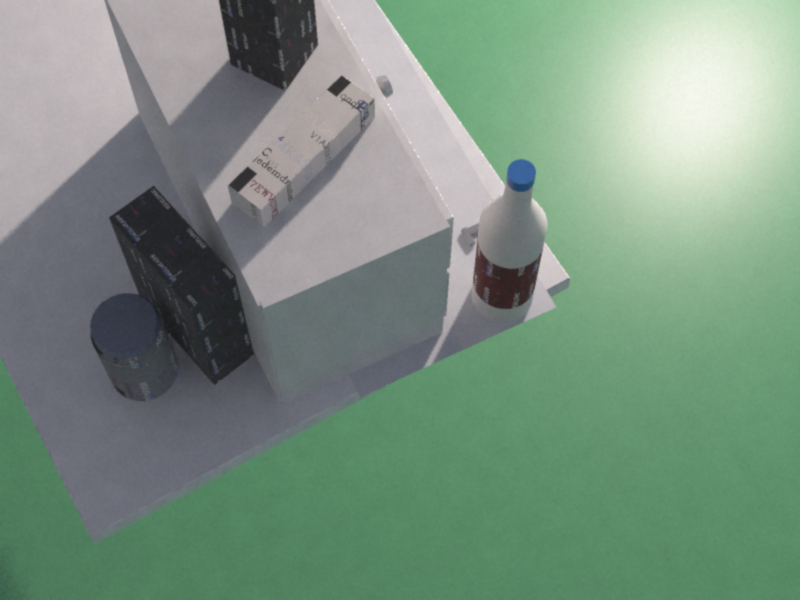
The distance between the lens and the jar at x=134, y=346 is 5 feet.
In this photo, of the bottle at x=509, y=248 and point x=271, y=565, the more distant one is point x=271, y=565.
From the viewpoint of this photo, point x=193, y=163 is 5 feet away.
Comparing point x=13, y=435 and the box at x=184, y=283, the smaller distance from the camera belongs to the box at x=184, y=283.
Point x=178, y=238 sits 5 feet from the camera.
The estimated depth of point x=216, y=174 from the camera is 5 feet.
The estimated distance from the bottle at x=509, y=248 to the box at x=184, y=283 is 1 foot.
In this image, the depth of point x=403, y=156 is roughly 5 feet.
